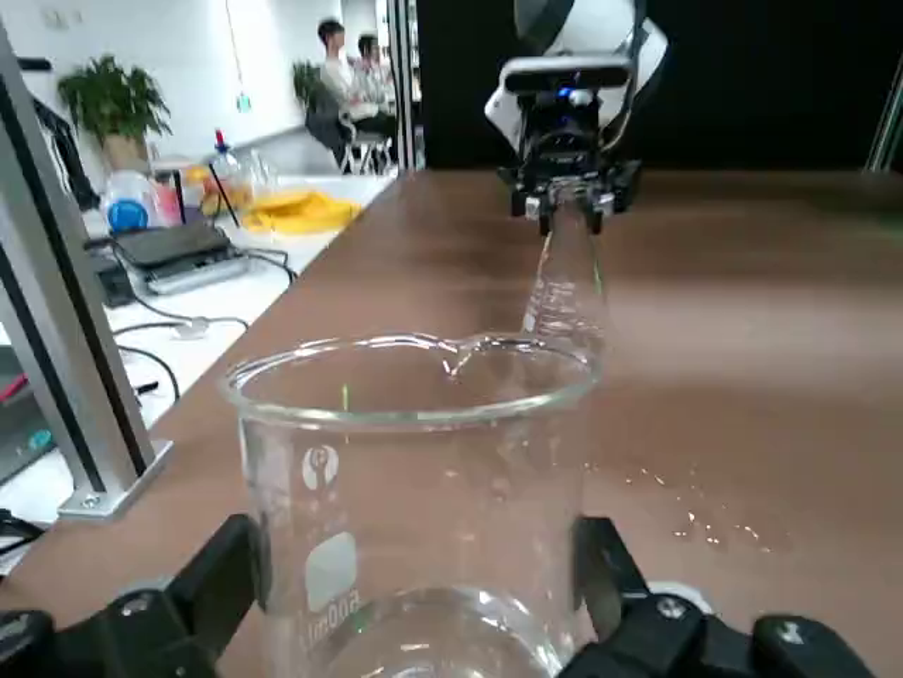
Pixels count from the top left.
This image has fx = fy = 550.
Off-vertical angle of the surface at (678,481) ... 90 degrees
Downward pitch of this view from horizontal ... 28 degrees
